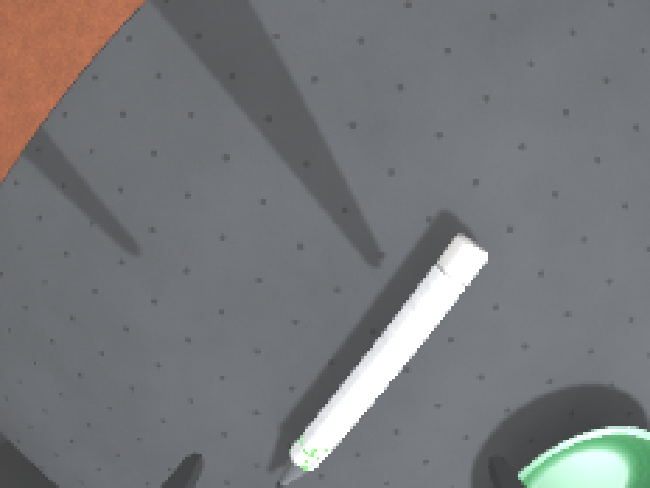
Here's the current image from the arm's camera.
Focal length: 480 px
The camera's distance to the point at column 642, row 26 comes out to 4.8 inches.
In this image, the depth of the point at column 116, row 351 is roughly 6.8 inches.
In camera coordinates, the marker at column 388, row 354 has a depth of 5.7 inches.
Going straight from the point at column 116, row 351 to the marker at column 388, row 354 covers 4.2 inches.
